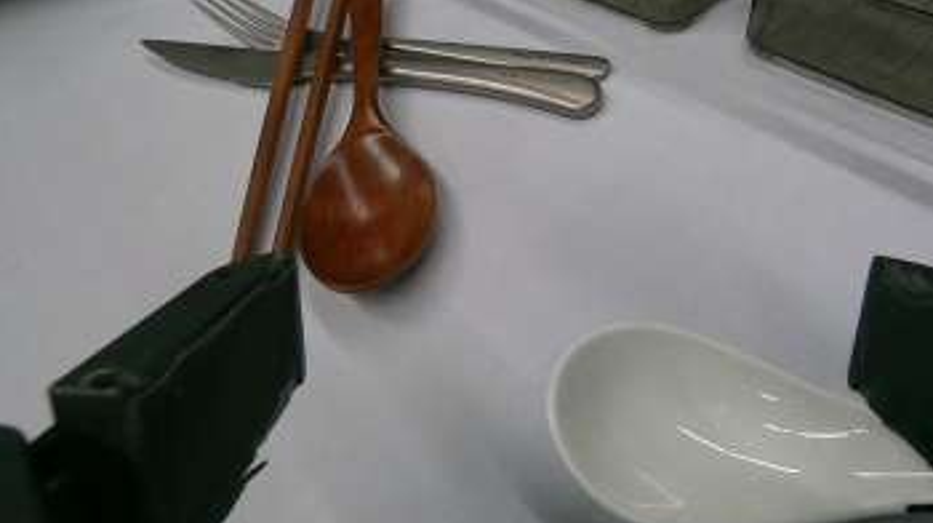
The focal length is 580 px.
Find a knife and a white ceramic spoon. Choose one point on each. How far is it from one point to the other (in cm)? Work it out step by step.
Knife: pixel (566, 94), depth ≈ 20.4 cm
White ceramic spoon: pixel (718, 452), depth ≈ 11.7 cm
Difference in the image plane ≈ 9.5 cm
Depth difference = 20.4 - 11.7 = 8.7 cm
Total distance = √(difference in the image plane² + depth difference²) = √(9.5² + 8.7²) = 12.9 cm
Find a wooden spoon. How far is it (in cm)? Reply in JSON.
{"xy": [369, 206], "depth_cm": 16.9}
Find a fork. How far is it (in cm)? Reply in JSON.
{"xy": [251, 22], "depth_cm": 29.0}
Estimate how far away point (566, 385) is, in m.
0.117
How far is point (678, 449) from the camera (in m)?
0.118
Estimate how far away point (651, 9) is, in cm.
22.2
